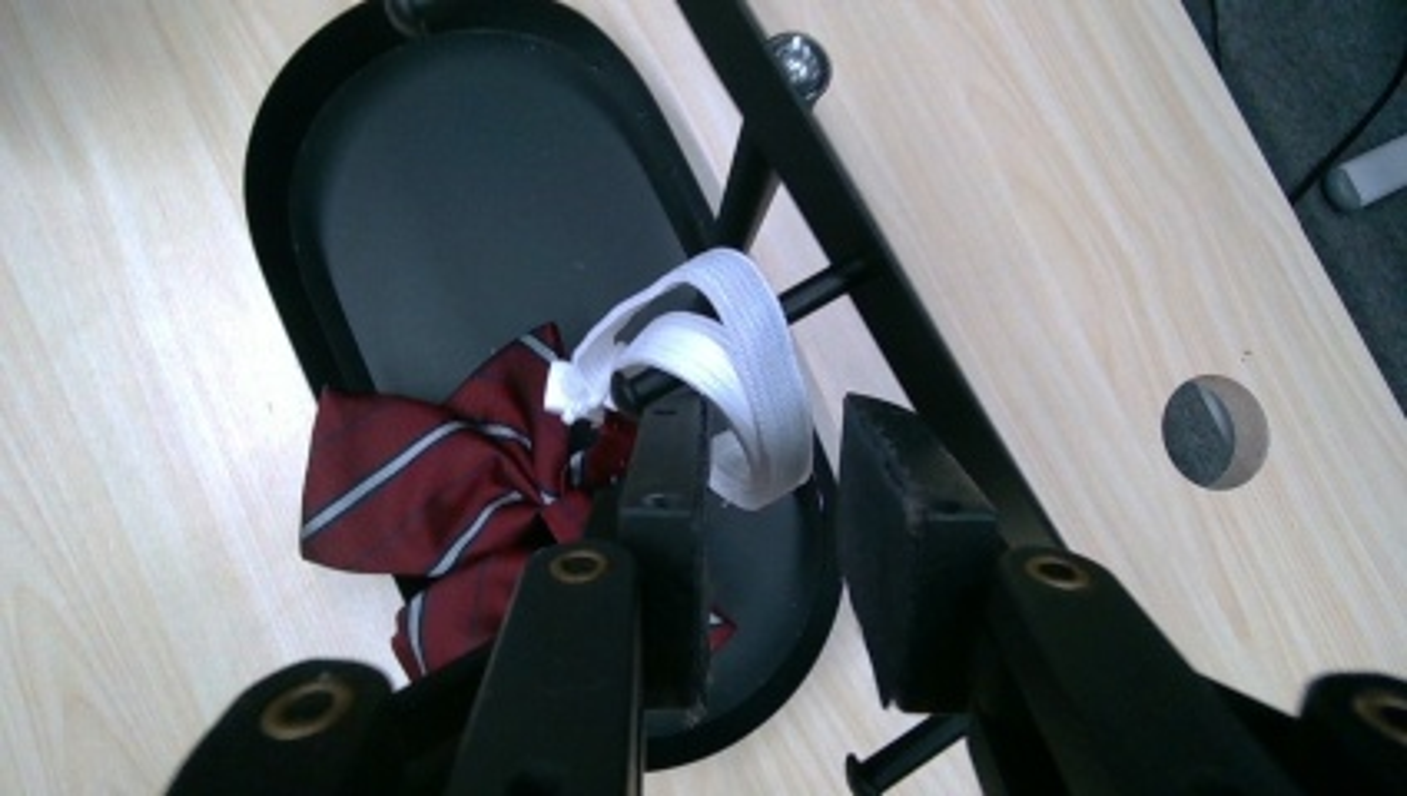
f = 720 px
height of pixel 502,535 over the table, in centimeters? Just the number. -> 2.9
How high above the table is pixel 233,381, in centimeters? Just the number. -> 0.0
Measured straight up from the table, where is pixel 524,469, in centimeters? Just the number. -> 3.3
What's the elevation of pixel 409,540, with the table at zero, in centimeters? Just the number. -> 3.4
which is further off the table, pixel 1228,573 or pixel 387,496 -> pixel 387,496
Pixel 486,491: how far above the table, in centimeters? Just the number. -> 2.7
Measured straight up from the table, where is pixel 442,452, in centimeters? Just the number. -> 3.1
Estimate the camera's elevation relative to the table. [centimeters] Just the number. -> 28.9
